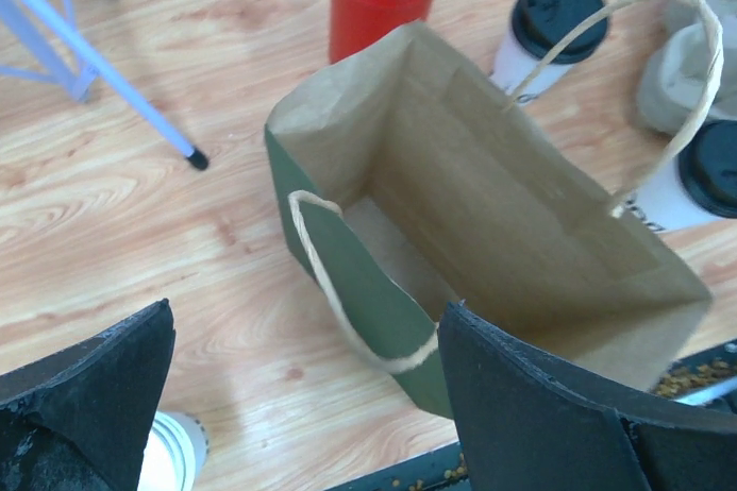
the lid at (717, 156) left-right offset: 13.7 inches to the right
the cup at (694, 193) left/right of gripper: Right
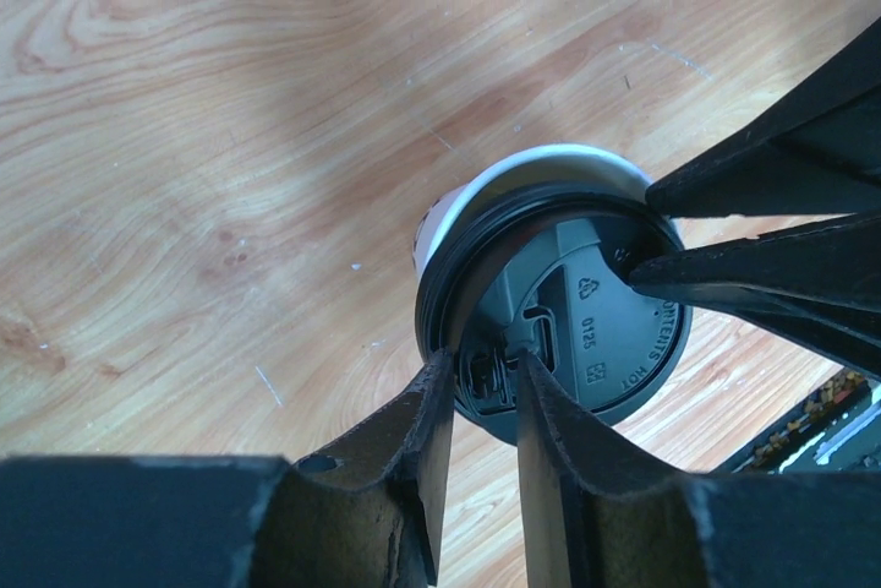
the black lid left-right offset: 0.4 inches to the right
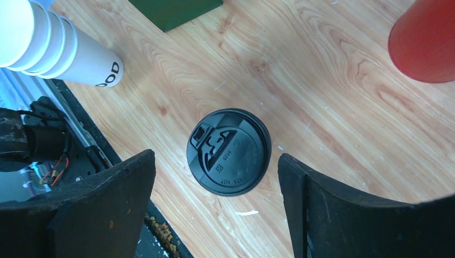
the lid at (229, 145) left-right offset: 0.4 inches to the right
